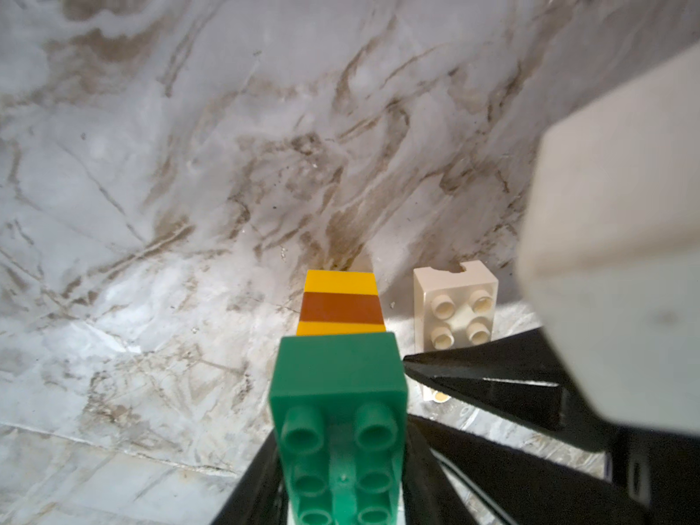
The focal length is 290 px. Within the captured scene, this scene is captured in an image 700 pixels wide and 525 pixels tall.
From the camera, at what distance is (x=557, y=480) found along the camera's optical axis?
0.240 ft

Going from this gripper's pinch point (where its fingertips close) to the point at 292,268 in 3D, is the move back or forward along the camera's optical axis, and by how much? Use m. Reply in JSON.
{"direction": "forward", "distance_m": 0.048}

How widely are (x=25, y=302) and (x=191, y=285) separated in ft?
0.28

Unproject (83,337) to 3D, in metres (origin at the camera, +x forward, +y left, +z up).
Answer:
(0.155, 0.143, -0.038)

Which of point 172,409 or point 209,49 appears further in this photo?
point 172,409

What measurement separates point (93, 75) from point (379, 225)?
119mm

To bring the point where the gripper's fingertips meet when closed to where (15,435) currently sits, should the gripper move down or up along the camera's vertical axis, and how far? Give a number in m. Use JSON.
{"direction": "down", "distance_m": 0.052}

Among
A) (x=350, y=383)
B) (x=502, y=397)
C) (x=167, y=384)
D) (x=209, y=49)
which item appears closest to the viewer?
(x=350, y=383)

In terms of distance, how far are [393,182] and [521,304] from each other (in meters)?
0.09

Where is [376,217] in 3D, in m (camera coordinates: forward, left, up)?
(0.132, -0.012, 0.019)

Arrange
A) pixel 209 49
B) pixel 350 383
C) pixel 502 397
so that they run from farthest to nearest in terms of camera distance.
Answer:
pixel 502 397 → pixel 209 49 → pixel 350 383

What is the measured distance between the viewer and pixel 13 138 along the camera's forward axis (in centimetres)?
11.4

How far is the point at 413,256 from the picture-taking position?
0.462ft

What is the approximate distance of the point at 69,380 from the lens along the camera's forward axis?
0.17 metres

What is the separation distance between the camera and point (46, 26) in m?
0.10

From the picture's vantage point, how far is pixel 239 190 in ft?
0.41

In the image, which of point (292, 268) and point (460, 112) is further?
point (292, 268)

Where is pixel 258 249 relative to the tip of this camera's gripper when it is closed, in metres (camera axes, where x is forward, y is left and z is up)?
(0.044, 0.042, 0.059)

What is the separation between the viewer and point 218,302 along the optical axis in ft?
0.48

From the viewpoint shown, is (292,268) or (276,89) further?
(292,268)

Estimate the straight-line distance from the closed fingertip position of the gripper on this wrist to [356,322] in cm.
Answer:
3.5

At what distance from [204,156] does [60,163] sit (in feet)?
0.19

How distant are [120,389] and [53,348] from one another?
40 millimetres

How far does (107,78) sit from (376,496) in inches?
6.18

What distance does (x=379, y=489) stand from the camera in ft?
0.24

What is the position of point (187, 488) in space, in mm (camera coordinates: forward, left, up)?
(214, 123, -159)

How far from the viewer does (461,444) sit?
92 millimetres
